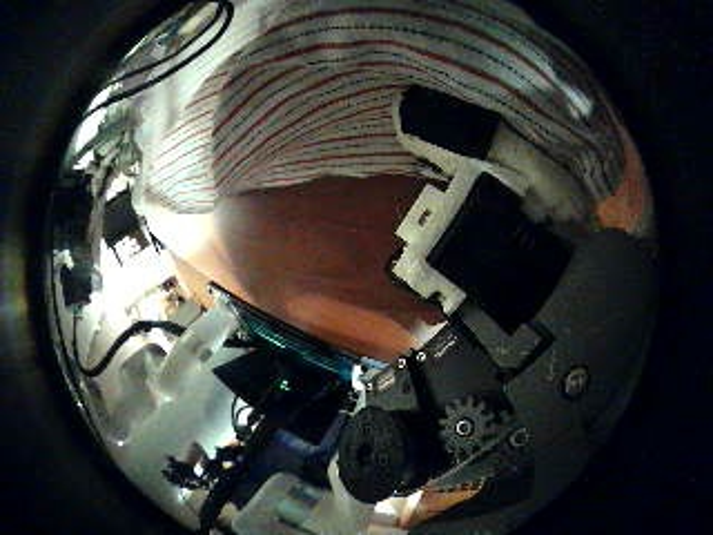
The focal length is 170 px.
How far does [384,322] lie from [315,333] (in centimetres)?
8.1

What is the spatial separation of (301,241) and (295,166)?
0.143 feet

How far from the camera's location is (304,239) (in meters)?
0.10

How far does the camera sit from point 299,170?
0.247 feet

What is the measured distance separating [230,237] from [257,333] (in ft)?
1.29

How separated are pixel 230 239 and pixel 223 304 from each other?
362 mm

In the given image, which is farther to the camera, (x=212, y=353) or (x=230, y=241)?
(x=212, y=353)

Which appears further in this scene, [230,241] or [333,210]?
[230,241]

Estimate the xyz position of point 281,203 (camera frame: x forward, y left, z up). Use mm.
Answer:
(90, 40, 34)

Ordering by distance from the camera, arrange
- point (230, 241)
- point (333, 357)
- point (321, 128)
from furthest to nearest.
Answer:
point (333, 357) → point (230, 241) → point (321, 128)

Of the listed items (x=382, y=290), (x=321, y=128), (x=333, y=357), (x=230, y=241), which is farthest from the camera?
(x=333, y=357)

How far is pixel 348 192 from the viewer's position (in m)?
0.07

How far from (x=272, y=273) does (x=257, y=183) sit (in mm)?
70

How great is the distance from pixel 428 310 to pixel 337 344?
9.9cm

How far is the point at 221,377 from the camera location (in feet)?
1.10

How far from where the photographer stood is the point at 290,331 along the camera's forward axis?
30.8cm

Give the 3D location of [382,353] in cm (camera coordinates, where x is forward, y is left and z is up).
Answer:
(13.2, -2.7, -7.6)

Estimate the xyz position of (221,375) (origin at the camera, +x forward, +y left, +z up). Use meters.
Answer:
(0.342, 0.366, -0.318)

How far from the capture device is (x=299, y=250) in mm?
104

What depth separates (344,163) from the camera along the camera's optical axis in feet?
0.22

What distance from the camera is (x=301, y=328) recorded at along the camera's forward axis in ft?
0.54

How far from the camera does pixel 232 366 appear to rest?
1.294 feet

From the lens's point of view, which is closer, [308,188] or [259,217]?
[308,188]
